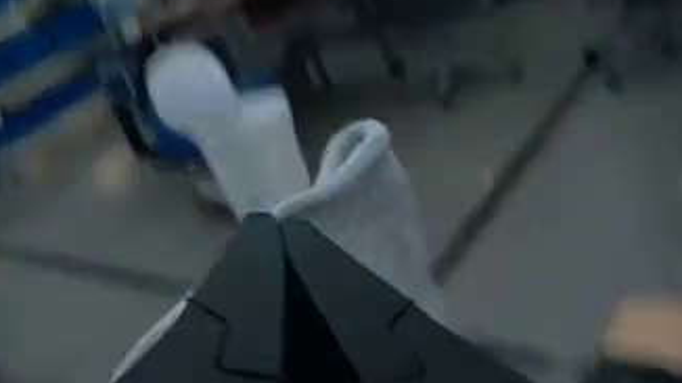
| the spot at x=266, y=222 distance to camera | 10.3 cm |
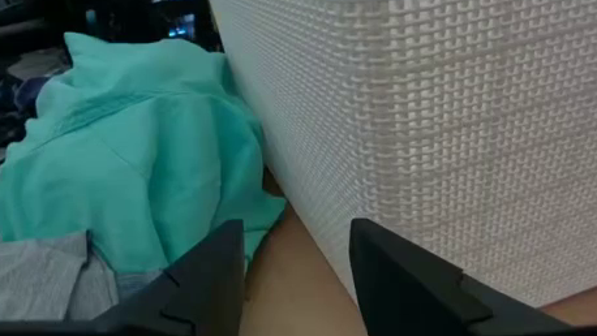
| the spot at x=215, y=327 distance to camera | 7.0 cm |
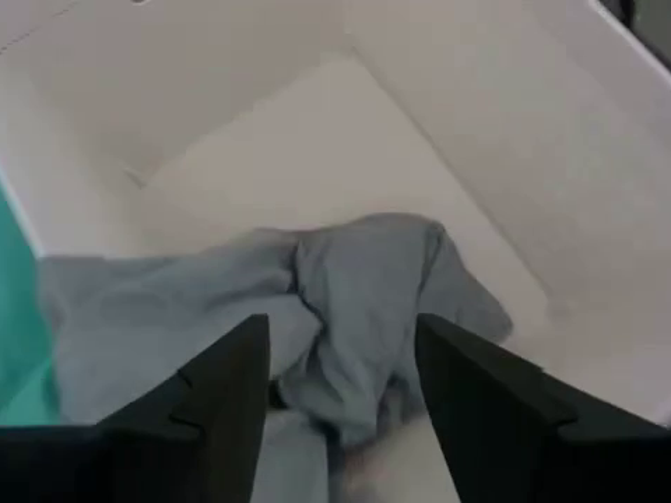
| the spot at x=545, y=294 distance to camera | 35.5 cm |
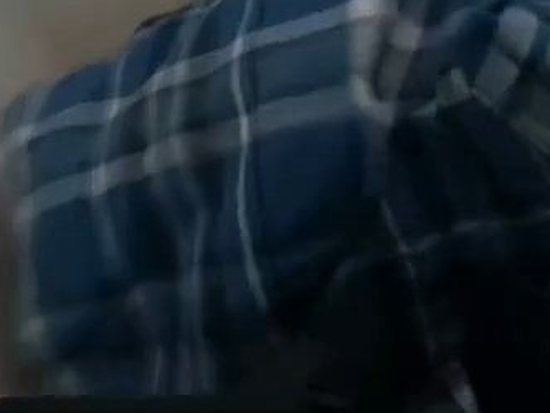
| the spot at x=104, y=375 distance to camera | 14.9 cm |
